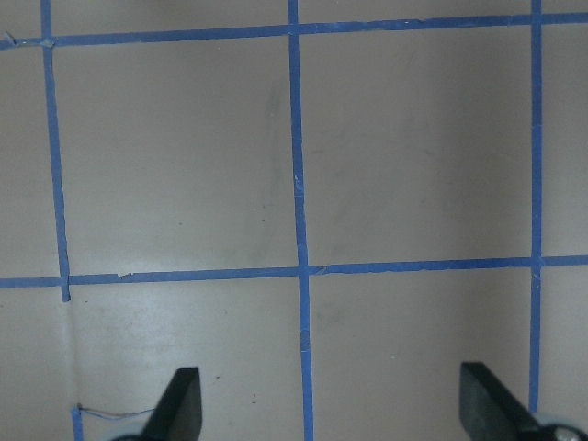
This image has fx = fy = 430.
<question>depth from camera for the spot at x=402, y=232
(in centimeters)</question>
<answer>43.5cm.</answer>
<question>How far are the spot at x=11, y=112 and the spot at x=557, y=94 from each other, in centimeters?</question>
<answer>54.3cm.</answer>
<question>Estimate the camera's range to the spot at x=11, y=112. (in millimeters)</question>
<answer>425mm.</answer>
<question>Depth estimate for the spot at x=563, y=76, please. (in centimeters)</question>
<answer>42.0cm.</answer>
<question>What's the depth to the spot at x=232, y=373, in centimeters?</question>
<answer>45.1cm.</answer>
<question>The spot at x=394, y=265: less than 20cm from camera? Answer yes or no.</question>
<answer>No.</answer>
